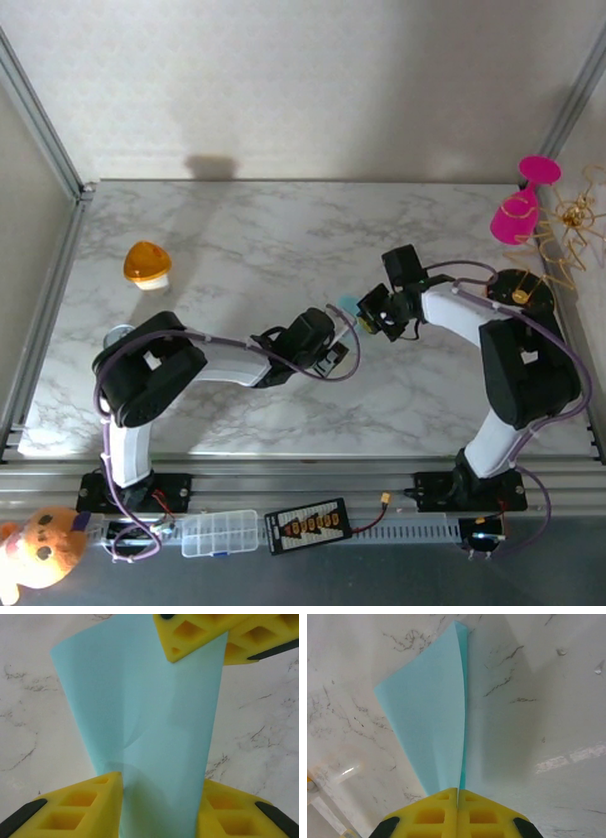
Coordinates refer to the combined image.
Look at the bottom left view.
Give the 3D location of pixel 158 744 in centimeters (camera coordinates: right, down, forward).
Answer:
(0.5, 1.0, 9.2)

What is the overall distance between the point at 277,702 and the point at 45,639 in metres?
0.177

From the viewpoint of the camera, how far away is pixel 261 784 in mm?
105

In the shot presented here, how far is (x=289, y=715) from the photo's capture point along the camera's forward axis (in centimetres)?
11.7

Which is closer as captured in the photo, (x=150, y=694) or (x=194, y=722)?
(x=194, y=722)

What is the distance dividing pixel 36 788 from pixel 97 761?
0.040 m

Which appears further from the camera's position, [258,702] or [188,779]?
[258,702]

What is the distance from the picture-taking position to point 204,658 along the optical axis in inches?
2.86

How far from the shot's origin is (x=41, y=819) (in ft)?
0.175

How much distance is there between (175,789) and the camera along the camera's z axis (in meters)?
0.078

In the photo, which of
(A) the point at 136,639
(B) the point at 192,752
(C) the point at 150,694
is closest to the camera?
(B) the point at 192,752

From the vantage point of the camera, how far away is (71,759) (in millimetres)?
113

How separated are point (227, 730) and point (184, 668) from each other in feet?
0.182

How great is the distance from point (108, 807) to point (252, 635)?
81 millimetres

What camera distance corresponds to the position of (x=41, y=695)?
12.8cm

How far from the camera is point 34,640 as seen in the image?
0.143 metres

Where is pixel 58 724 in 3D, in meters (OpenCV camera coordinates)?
(-0.060, 0.000, 0.120)
